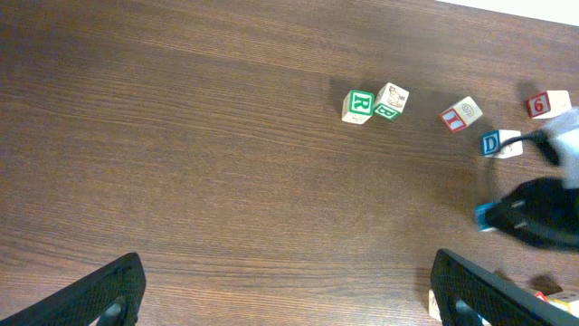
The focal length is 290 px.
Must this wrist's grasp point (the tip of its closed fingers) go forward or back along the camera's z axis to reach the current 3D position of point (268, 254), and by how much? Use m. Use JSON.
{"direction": "forward", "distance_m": 0.244}

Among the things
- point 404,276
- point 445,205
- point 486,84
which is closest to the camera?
point 404,276

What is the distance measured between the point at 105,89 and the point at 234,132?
0.544ft

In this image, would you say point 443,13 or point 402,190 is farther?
point 443,13

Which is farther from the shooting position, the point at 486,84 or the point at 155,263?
the point at 486,84

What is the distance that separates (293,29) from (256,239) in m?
0.281

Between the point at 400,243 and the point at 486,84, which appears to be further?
the point at 486,84

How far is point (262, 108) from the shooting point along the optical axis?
37.3 centimetres

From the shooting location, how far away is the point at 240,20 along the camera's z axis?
0.394m

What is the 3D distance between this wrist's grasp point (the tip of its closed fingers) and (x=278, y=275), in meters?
0.259

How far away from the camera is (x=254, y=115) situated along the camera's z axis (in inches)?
14.57

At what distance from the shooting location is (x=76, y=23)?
367 millimetres

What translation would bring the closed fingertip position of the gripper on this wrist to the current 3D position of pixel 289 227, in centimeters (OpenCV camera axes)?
(0.0, 4.2, 25.3)

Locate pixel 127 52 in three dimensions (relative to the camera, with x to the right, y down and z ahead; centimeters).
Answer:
(-20.6, -14.1, 36.8)

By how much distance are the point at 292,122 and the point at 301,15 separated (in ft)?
0.515

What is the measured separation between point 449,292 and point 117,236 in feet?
1.118

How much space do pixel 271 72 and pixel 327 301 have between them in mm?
289

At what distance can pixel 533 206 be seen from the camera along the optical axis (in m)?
0.279

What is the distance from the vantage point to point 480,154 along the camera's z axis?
1.298 feet

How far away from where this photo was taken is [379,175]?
1.225ft

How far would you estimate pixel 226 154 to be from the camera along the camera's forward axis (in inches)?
14.03

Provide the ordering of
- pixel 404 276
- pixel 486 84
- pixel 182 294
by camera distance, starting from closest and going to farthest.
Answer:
pixel 182 294 → pixel 404 276 → pixel 486 84

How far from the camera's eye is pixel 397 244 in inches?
14.12

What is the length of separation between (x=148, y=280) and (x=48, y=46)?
0.309 metres

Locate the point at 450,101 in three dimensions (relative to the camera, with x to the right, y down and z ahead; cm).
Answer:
(22.4, -8.6, 40.7)

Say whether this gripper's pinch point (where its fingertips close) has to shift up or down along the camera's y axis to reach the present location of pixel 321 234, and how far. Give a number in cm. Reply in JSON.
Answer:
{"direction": "down", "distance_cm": 5.0}

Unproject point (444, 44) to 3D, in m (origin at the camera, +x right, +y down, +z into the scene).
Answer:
(0.225, -0.173, 0.424)
